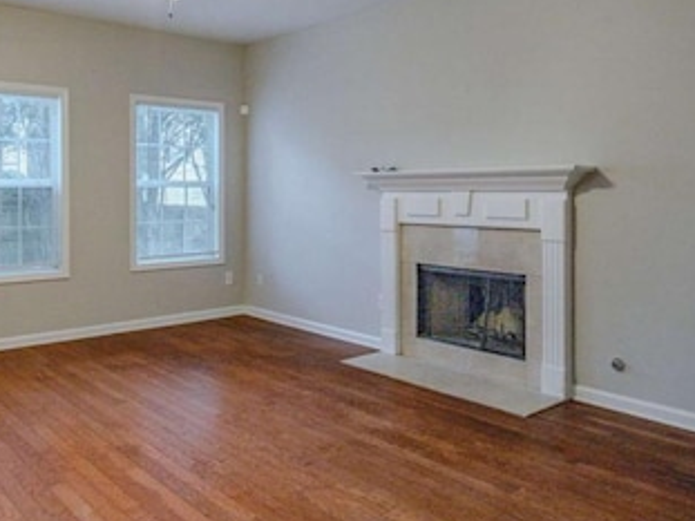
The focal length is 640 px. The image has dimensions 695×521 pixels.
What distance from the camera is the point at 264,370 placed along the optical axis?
14.9 feet

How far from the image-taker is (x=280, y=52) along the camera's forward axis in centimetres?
587

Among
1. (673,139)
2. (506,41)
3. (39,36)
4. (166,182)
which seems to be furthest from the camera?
(166,182)

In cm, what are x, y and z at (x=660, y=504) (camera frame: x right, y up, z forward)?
(123, -95, 274)

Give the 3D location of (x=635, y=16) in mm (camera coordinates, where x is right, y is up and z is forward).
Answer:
(1587, 1358, 3570)

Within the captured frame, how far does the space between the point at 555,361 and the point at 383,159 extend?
1.99 m

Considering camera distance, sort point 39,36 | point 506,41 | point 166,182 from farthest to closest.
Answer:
point 166,182
point 39,36
point 506,41

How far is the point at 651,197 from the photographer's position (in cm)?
361

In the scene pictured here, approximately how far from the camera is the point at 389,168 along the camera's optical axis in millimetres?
4967

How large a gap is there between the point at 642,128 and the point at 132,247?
4144mm

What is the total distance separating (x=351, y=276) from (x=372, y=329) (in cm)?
47

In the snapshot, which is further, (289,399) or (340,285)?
(340,285)

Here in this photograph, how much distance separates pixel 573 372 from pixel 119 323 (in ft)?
12.2

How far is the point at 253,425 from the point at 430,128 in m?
2.47

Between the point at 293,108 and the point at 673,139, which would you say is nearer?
the point at 673,139

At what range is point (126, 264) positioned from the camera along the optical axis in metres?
5.64

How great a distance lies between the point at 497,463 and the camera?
3.08 meters

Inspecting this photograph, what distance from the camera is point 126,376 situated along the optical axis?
4329 mm

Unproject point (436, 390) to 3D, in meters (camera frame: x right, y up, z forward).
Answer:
(0.54, -0.79, 4.13)

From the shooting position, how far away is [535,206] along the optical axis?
403 centimetres

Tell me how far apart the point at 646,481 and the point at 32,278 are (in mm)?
4469

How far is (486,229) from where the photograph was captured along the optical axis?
432 cm
